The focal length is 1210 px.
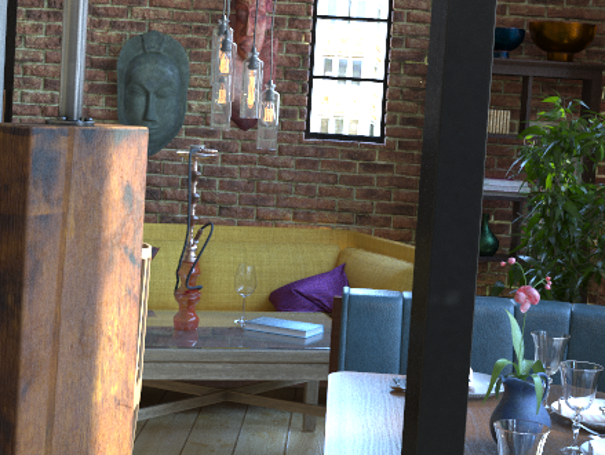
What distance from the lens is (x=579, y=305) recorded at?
3748 millimetres

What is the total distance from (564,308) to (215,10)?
307cm

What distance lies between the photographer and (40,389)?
0.28 metres

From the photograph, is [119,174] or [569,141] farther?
[569,141]

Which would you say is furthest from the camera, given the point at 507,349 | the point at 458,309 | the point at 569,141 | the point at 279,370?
the point at 569,141

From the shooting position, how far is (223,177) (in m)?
6.24

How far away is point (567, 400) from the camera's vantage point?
2654mm

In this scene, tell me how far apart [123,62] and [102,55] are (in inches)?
5.9

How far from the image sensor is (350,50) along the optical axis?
247 inches

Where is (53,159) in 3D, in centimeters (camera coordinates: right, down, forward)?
(-6, -2, 27)

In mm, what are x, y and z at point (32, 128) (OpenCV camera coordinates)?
(-58, -21, 263)

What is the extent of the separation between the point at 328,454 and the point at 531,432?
0.55 meters

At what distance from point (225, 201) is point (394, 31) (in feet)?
4.03

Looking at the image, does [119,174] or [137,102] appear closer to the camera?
[119,174]

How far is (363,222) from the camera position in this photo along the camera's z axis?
20.5ft

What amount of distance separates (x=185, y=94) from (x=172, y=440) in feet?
6.36

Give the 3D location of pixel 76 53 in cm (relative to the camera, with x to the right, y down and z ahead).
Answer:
(-5, -4, 29)

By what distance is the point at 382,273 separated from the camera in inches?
223

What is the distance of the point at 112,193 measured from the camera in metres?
0.30

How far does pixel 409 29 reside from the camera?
6.14m

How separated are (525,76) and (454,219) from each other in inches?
228

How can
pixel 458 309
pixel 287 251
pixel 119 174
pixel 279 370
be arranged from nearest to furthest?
1. pixel 458 309
2. pixel 119 174
3. pixel 279 370
4. pixel 287 251

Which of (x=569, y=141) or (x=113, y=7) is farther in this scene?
(x=113, y=7)
